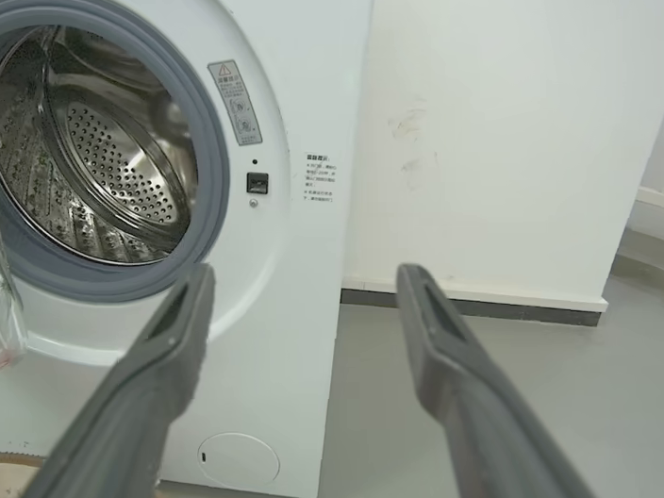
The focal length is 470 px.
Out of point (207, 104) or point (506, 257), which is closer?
point (207, 104)

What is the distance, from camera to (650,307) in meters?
1.318

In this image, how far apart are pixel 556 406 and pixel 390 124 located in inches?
25.87

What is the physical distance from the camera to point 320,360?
55.4 cm

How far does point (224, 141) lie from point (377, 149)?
0.613 meters

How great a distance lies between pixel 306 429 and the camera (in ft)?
1.979

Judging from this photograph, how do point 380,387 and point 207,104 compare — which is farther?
point 380,387

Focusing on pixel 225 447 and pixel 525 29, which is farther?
pixel 525 29

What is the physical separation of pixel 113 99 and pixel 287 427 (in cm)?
64.7

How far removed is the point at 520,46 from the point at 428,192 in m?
0.338

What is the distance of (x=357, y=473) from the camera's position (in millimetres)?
747

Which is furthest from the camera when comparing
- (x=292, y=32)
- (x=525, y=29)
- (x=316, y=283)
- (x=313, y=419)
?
(x=525, y=29)

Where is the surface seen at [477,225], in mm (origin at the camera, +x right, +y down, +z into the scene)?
(330, -54, 1103)

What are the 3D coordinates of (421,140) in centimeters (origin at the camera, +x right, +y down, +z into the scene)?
(18.8, -23.6, 102.5)

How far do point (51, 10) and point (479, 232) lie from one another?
3.073ft

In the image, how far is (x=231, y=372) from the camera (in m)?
0.566

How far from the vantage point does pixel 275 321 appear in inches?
20.94

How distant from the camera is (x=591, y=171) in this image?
104.6 centimetres

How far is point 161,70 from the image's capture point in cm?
43.5

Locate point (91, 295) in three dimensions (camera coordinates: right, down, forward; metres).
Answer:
(-0.296, 0.057, 0.549)

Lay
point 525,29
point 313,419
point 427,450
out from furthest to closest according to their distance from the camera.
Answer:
point 525,29 → point 427,450 → point 313,419

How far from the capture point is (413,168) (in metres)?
1.050

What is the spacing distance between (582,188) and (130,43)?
0.974 metres
